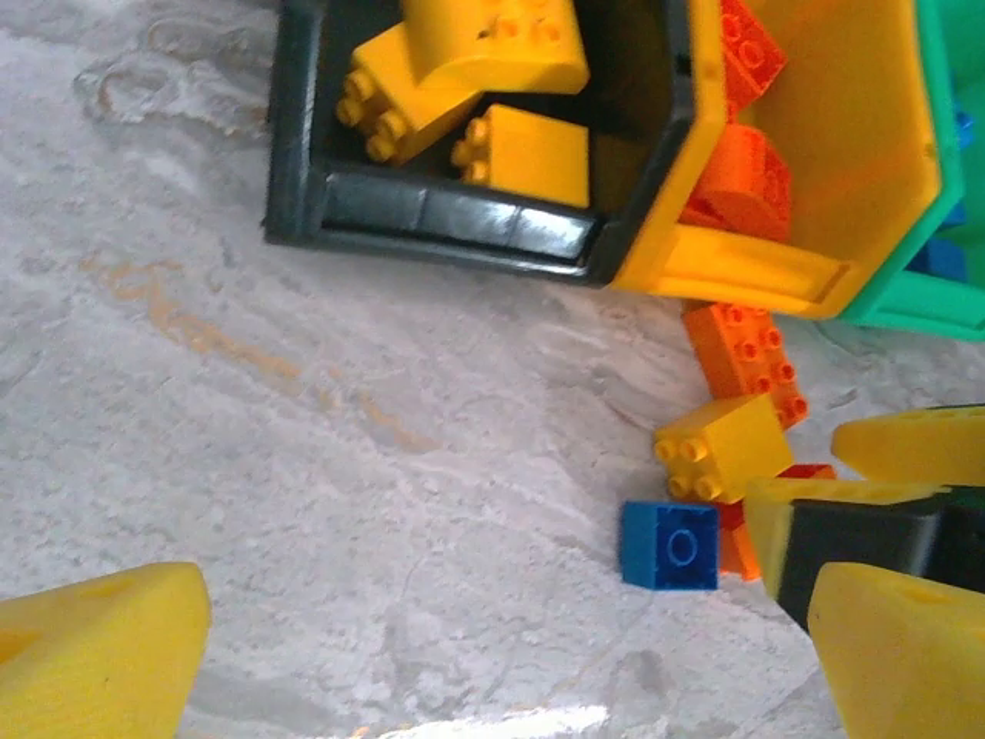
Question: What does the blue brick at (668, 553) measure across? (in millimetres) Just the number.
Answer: 37

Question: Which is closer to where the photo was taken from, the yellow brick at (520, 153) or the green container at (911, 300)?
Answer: yellow brick

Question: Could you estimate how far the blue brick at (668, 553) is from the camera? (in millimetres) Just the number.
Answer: 226

